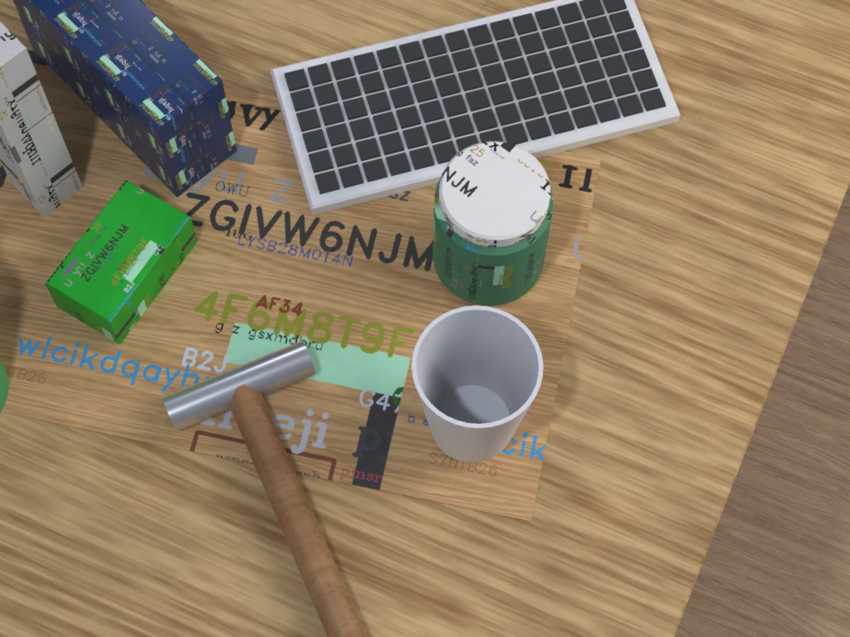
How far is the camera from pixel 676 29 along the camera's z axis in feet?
4.344

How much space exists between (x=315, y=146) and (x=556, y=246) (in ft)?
0.666

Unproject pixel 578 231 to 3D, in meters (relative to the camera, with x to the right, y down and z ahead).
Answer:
(0.119, -0.067, 1.250)

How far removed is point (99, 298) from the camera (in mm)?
1177

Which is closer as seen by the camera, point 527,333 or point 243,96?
point 527,333

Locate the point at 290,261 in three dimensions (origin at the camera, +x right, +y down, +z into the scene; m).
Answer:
(-0.103, -0.044, 1.239)

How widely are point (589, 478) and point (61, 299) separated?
410mm

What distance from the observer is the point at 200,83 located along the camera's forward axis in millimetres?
1176

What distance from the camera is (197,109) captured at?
1.182m

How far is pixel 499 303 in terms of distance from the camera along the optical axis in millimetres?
1215

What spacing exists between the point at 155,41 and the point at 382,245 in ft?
0.747

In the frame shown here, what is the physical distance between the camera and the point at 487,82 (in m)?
1.282

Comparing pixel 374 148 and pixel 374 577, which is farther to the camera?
pixel 374 148

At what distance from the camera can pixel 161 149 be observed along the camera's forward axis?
119.2cm

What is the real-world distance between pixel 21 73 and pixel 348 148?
27.0cm

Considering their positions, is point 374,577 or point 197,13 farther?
point 197,13

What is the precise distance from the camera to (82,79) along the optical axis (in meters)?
1.241
